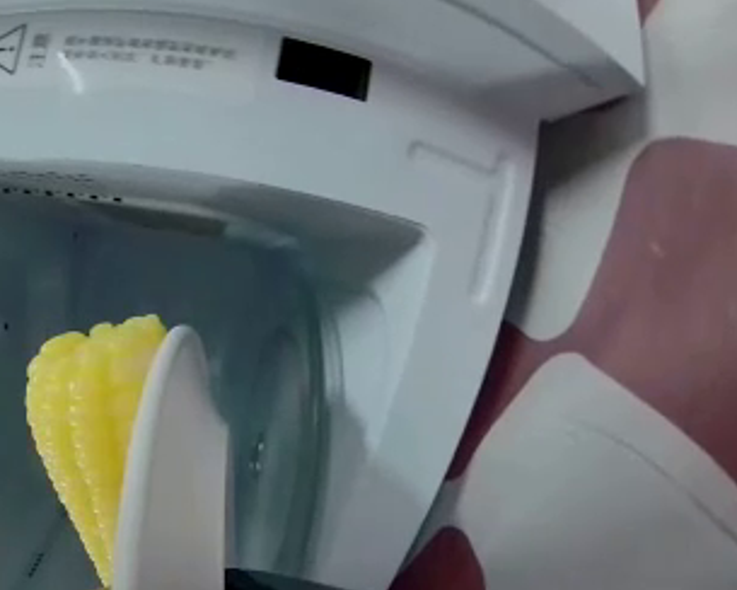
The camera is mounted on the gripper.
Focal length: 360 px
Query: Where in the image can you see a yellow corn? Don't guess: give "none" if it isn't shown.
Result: (x=83, y=426)
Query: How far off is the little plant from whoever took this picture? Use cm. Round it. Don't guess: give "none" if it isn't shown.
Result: none
